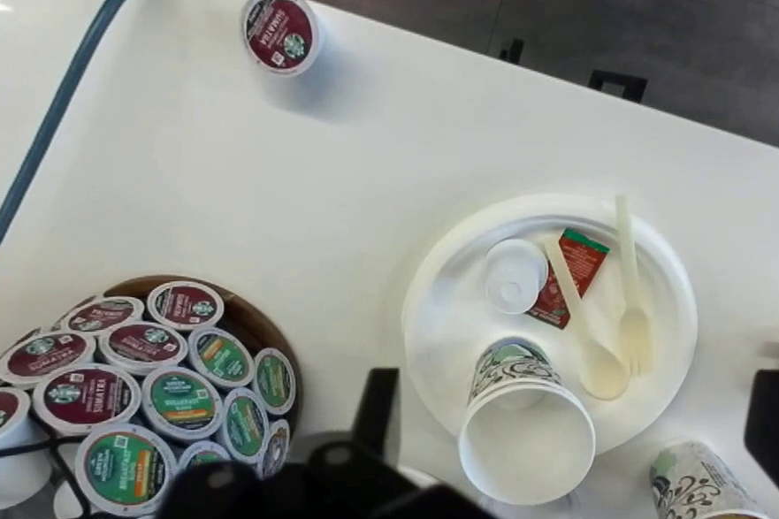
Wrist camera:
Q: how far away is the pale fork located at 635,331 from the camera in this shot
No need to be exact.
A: 0.50 m.
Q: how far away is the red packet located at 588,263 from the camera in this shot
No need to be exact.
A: 0.48 m.
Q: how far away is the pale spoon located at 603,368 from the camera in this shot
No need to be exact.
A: 0.51 m.
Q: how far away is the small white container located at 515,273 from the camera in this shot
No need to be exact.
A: 0.48 m.
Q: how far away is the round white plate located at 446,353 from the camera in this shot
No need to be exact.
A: 0.52 m.
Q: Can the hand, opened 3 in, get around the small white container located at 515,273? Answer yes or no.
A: Yes.
